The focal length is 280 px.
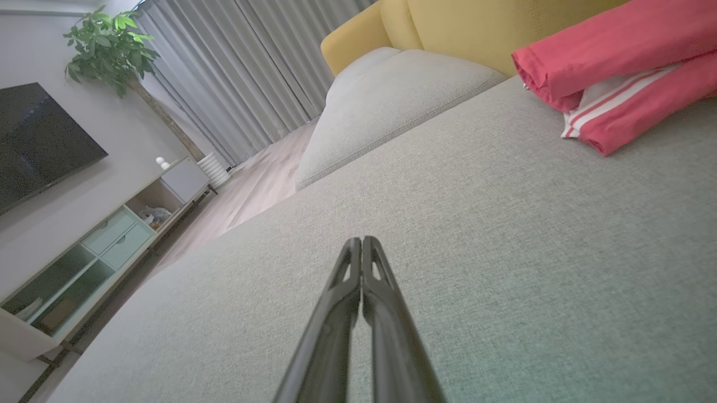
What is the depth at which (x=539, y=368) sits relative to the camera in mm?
128

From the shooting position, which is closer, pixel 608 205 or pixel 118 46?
pixel 608 205

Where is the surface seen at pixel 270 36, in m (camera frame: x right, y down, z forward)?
(-1.014, -2.160, 3.120)

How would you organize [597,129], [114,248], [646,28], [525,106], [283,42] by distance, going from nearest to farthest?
[597,129] → [646,28] → [525,106] → [114,248] → [283,42]

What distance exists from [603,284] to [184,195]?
10.086ft

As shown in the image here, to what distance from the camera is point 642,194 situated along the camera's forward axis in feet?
0.52

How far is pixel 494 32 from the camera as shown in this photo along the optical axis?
56.8 cm

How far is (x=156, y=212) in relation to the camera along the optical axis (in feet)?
8.08

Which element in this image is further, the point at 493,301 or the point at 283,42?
the point at 283,42

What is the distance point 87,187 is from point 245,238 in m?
2.65

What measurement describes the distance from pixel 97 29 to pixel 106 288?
7.853 feet

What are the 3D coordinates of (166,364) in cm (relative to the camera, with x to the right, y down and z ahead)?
(-19.8, 14.5, 27.7)

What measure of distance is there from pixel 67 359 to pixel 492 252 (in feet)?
7.75

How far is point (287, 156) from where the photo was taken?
2.63 m

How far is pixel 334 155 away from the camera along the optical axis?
0.65 meters

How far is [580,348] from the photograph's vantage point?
0.12 meters

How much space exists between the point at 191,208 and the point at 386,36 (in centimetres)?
270.5

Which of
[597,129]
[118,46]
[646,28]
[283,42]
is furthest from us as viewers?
[283,42]

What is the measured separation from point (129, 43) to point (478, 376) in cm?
371.6

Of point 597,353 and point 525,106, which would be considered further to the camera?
point 525,106

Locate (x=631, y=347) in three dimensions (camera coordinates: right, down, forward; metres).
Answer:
(0.120, 0.055, 0.116)

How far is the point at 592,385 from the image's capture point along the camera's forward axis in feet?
0.38

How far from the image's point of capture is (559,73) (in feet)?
0.65
